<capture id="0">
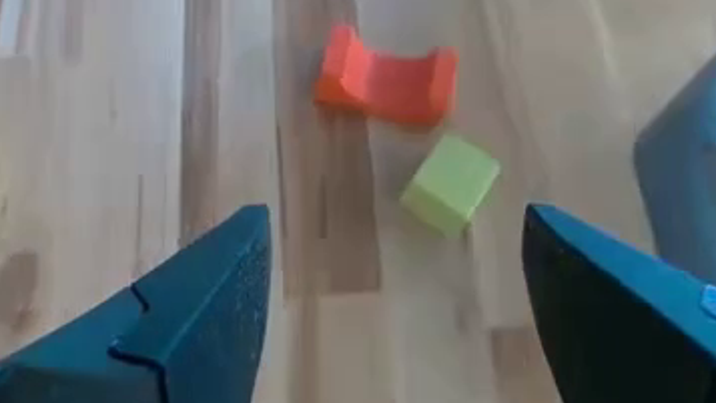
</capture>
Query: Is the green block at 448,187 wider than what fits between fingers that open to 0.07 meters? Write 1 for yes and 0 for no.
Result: 0
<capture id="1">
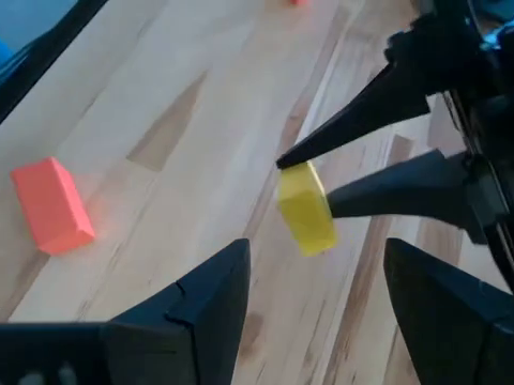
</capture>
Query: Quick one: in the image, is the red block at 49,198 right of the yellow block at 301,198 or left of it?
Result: left
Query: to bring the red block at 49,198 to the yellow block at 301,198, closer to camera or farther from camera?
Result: closer
